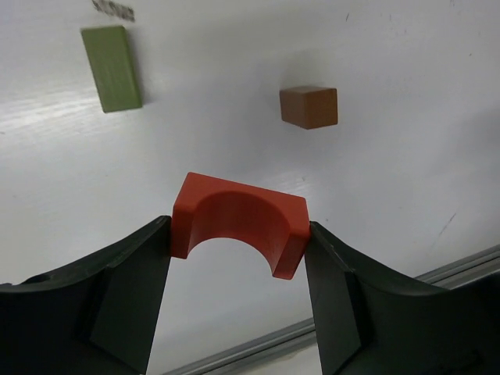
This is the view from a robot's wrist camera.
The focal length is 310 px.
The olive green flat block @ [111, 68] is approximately 3.1 cm in width.
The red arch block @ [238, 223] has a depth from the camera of 15.4 cm.
